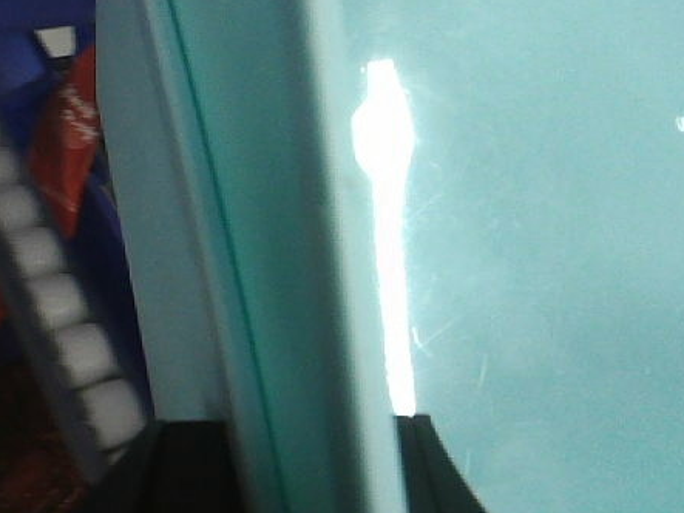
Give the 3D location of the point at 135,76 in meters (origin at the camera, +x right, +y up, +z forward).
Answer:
(-0.035, 0.030, 0.125)

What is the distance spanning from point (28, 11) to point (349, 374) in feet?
1.570

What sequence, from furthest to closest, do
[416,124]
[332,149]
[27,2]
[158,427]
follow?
[27,2], [416,124], [158,427], [332,149]

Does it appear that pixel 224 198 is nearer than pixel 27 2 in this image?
Yes

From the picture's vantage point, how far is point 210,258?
0.096 metres

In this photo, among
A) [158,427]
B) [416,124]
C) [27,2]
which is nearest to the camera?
[158,427]

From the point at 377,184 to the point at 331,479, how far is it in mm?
102

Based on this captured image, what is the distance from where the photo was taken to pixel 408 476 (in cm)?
9.2

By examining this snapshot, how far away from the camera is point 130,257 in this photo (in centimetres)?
20.3

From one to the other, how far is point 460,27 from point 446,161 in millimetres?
33

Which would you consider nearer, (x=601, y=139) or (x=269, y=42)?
(x=269, y=42)

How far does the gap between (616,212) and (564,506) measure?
0.262 ft

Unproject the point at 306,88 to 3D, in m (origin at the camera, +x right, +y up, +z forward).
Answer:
(-0.004, 0.017, 0.075)

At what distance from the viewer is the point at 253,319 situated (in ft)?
0.306

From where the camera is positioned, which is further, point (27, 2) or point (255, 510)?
point (27, 2)

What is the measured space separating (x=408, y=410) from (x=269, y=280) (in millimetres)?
101

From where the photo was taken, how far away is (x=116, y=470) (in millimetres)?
92

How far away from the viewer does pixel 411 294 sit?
0.183m

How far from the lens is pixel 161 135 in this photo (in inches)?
4.28

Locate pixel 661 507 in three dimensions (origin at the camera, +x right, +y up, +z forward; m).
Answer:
(0.087, -0.069, 0.220)

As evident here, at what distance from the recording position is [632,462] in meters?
0.216

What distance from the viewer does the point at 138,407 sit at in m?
0.390
